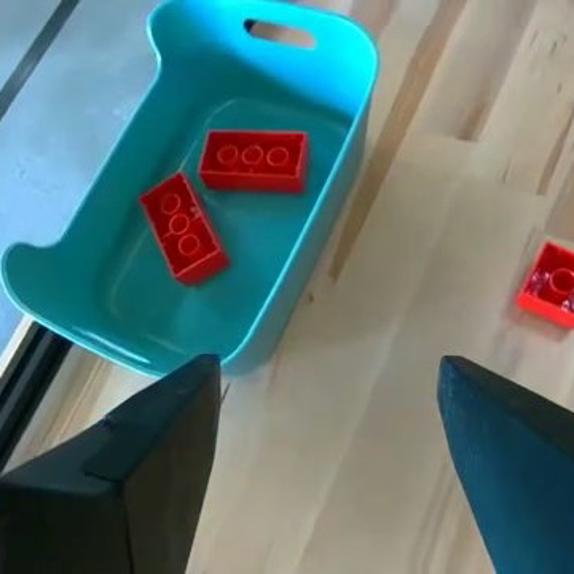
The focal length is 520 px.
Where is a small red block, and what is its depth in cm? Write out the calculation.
Location: (184, 231)
Edge pixels: (158, 243), (205, 219)
Size in the image = sqrt((205 - 158)^2 + (243 - 219)^2) = 53 px
True size ≈ 3.1 cm
Distance = focal length * true size / size in the image = 520 * 3.1 / 53 = 30.4 cm
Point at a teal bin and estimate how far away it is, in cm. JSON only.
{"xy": [236, 82], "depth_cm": 33.8}
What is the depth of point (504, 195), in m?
0.296
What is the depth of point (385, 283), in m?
0.294
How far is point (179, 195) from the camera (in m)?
0.325
